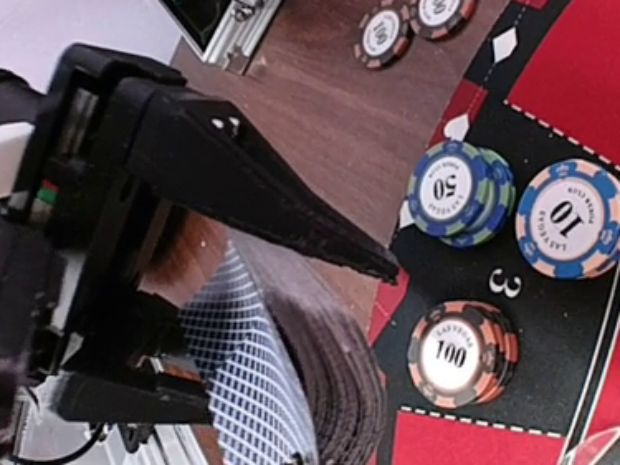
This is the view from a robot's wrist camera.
* **viewer distance to the spot at (262, 28):** 0.38m
* **the spot at (139, 12) depth from viewpoint:** 0.54m
* **sensor-to-spot at (19, 373) distance:** 0.07m
* **distance camera to the spot at (495, 254):** 0.21m
* **measured depth of the spot at (314, 394):** 0.12m
* **shallower of the spot at (493, 303) and the spot at (228, 353):** The spot at (228, 353)
